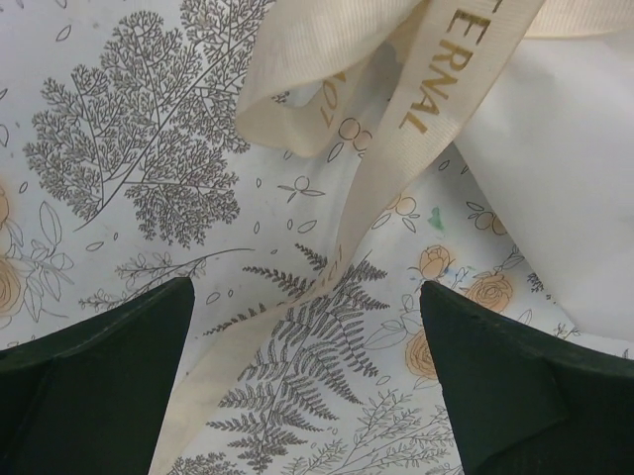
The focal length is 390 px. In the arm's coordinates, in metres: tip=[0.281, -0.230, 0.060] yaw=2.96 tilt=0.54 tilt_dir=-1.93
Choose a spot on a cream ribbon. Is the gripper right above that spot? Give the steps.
Cream ribbon: pixel (454, 45)
Where the gripper would land: (297, 249)
Offset right in the picture ≈ 0.038 m
Offset up in the picture ≈ 0.082 m
Picture right, in the arm's axes = (cos(yaw), sin(yaw)) = (cos(2.96), sin(2.96)) = (-0.984, 0.181)
Picture up, in the arm's axes = (-sin(yaw), cos(yaw)) = (-0.181, -0.984)
Move = offset right × picture right + offset up × picture up = 0.038 × (-0.984, 0.181) + 0.082 × (-0.181, -0.984) = (-0.052, -0.074) m
Goal = tip + move = (0.281, -0.230) + (-0.052, -0.074) = (0.229, -0.304) m
Length of the move = √((-0.052)² + (-0.074)²) = 0.090 m
Lined up (within 0.02 m)? 0.090 ≥ 0.02, so no
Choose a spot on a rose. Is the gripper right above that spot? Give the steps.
Rose: pixel (491, 291)
Where the gripper would land: (297, 249)
Offset right in the picture ≈ 0.105 m
Offset up in the picture ≈ -0.029 m
Picture right, in the arm's axes = (cos(yaw), sin(yaw)) = (cos(2.96), sin(2.96)) = (-0.984, 0.181)
Picture up, in the arm's axes = (-sin(yaw), cos(yaw)) = (-0.181, -0.984)
Move = offset right × picture right + offset up × picture up = 0.105 × (-0.984, 0.181) + (-0.029) × (-0.181, -0.984) = (-0.098, 0.048) m
Goal = tip + move = (0.281, -0.230) + (-0.098, 0.048) = (0.183, -0.182) m
Length of the move = √((-0.098)² + 0.048²) = 0.109 m
Lined up (within 0.02 m)? 0.109 ≥ 0.02, so no
